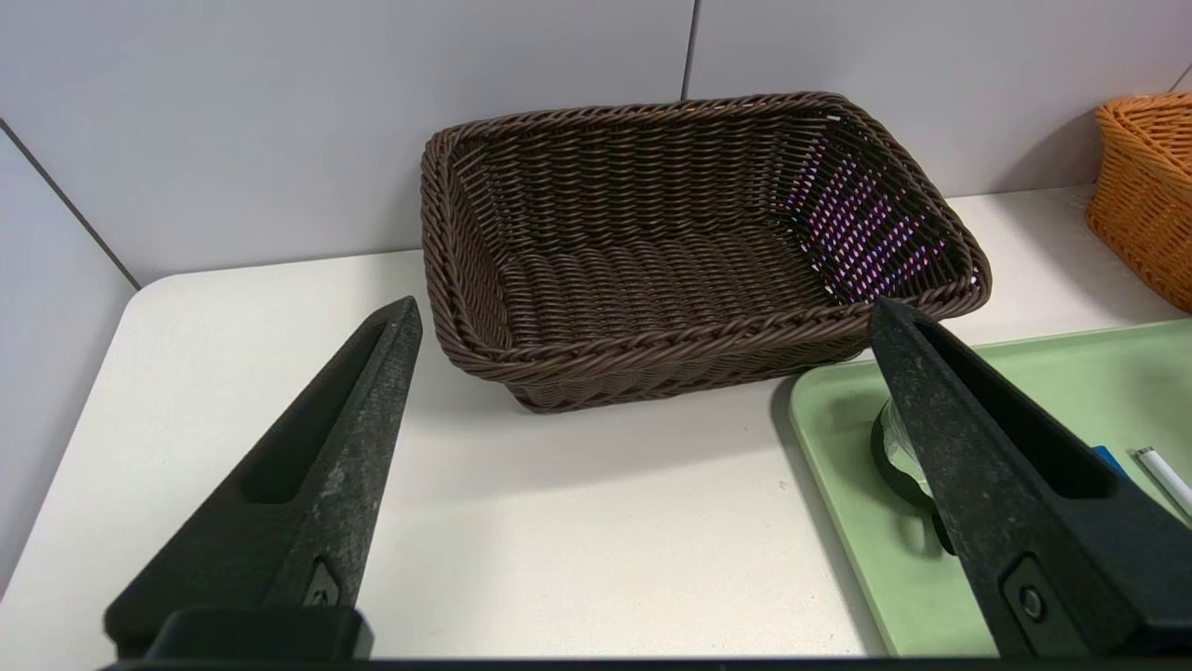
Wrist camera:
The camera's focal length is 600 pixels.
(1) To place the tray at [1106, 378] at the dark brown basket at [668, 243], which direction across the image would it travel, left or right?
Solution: Left.
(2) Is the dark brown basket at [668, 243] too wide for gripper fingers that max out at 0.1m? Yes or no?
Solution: Yes.
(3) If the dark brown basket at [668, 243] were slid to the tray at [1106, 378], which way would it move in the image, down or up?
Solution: Down.
